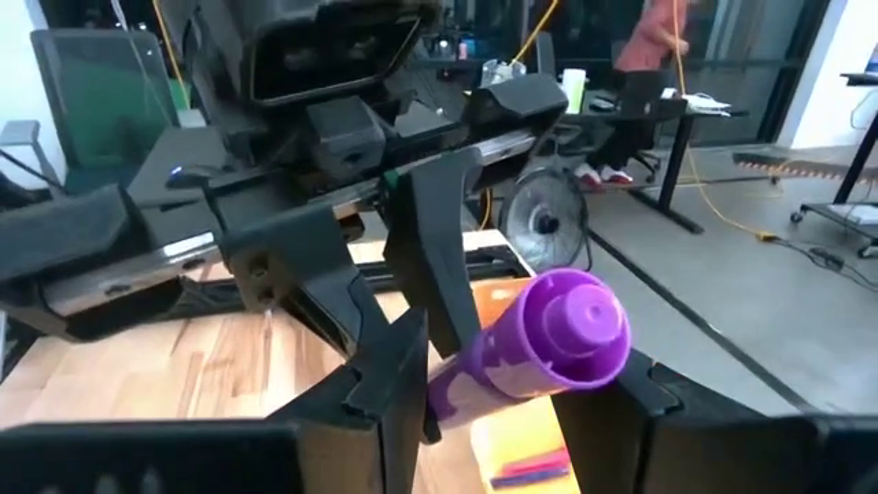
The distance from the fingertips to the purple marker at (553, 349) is 4 centimetres.
